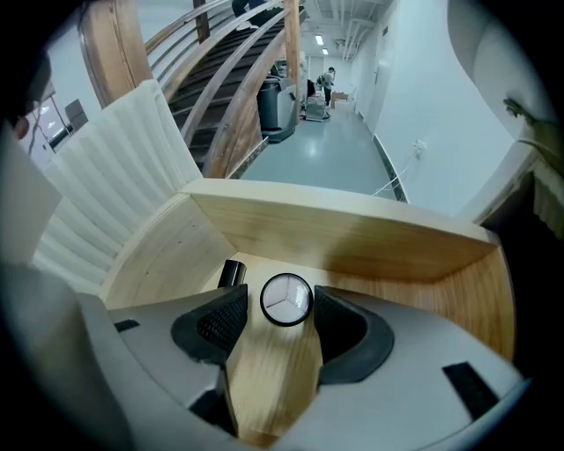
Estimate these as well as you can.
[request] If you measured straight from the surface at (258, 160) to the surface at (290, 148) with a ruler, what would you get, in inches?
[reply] Approx. 16.0 in.
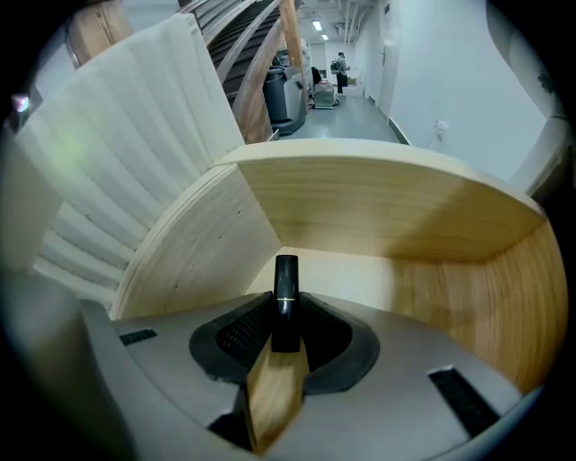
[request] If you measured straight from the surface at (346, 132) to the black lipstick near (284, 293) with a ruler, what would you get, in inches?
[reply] Approx. 68.4 in.
